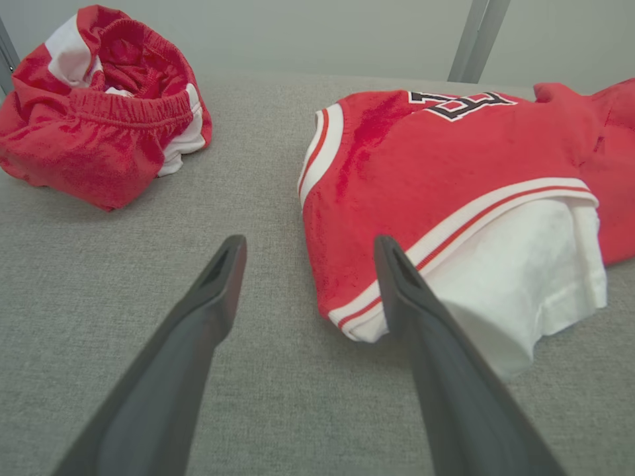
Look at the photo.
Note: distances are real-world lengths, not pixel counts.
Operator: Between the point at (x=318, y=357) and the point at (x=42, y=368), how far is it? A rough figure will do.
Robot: Roughly 5 in.
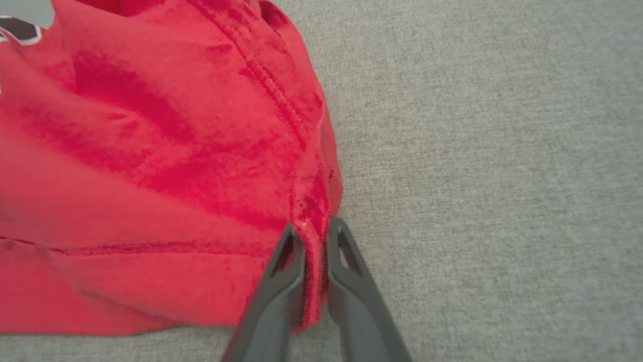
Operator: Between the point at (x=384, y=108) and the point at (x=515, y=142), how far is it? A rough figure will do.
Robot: Roughly 2 in.
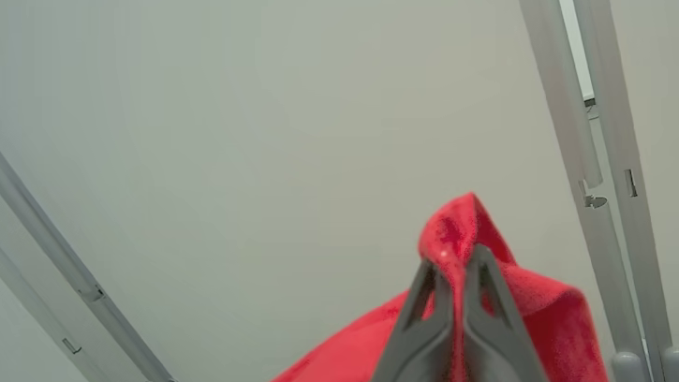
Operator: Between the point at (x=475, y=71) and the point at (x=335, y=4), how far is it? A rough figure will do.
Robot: Roughly 7 in.
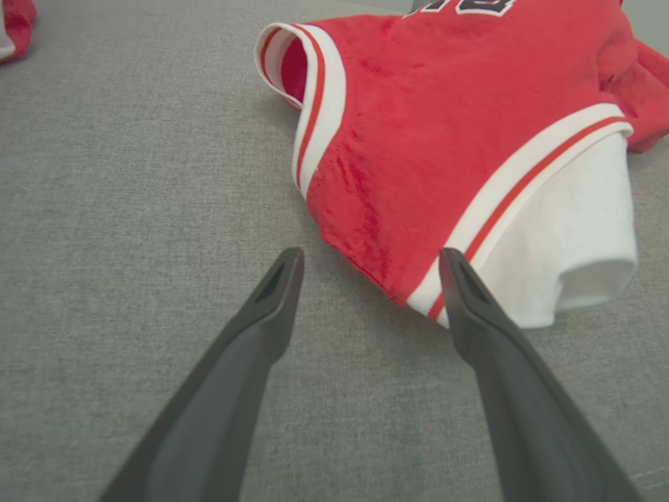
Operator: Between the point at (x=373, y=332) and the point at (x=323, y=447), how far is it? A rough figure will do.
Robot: Roughly 2 in.
